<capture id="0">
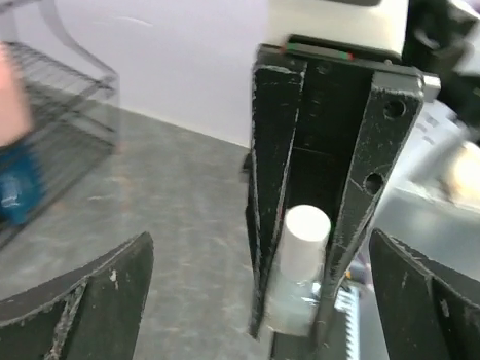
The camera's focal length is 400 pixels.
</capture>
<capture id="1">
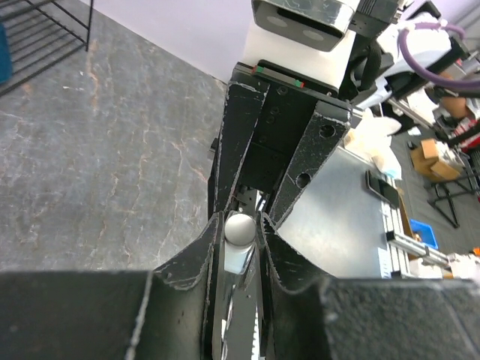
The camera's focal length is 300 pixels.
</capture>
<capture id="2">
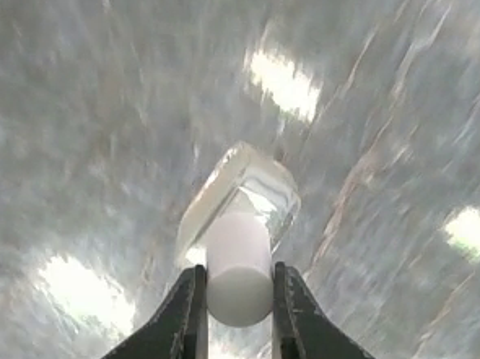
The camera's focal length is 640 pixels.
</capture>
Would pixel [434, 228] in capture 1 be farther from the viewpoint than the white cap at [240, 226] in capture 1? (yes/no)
Yes.
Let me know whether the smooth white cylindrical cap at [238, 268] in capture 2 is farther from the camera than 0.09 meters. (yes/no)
Yes.
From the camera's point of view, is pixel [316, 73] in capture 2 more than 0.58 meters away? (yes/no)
No.
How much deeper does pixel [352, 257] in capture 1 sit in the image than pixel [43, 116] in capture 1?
0.233 meters.
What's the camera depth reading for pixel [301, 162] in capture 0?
0.203 meters.
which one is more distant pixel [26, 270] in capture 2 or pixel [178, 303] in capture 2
Pixel [26, 270] in capture 2.
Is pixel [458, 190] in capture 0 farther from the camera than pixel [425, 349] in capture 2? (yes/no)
Yes.
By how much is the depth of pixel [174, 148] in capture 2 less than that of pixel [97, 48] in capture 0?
0.525 meters.
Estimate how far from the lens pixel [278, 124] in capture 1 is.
0.180 meters.
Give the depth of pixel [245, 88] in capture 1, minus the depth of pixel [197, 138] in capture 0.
-0.666 meters.
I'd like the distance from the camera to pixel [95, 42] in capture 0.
0.793 meters.
